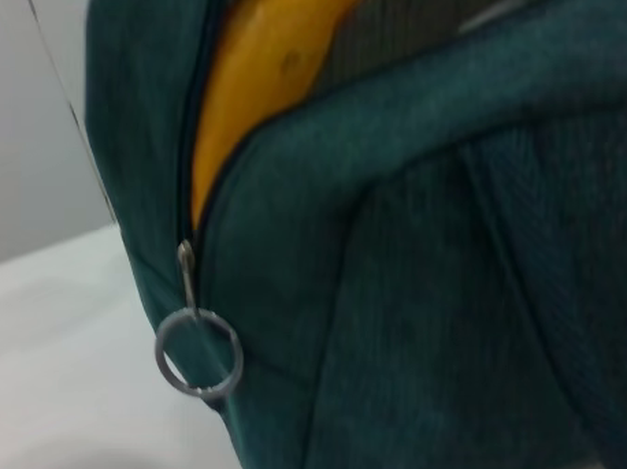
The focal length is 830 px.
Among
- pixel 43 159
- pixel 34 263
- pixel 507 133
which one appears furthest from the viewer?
pixel 43 159

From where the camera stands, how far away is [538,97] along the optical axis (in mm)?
211

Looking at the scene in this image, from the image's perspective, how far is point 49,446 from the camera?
1.373 ft

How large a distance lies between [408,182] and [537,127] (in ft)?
0.115

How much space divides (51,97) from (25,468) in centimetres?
110.1

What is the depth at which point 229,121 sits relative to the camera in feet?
0.824

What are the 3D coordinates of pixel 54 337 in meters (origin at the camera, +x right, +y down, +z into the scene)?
(-0.173, 0.068, 0.551)

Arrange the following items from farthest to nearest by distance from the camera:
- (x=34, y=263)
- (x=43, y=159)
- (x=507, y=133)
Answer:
(x=43, y=159)
(x=34, y=263)
(x=507, y=133)

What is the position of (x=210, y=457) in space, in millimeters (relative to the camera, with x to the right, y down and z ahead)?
(-46, 100, 373)

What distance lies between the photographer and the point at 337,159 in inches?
8.86

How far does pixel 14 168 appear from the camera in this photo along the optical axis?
1.416 meters

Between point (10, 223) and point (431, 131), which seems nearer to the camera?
point (431, 131)

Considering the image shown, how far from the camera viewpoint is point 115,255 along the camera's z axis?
67.2 centimetres

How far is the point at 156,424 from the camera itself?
1.357 feet

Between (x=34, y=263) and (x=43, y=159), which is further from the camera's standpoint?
(x=43, y=159)

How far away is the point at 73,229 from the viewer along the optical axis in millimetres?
1472

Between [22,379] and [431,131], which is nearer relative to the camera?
[431,131]

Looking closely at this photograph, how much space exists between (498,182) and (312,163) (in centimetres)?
5.0

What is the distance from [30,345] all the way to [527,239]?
0.417 meters

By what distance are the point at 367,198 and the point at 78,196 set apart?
1.309 meters

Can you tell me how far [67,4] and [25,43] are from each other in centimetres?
9.5

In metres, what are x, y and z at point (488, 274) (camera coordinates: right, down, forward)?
(0.048, 0.011, 0.230)

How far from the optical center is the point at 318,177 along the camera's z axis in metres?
0.227
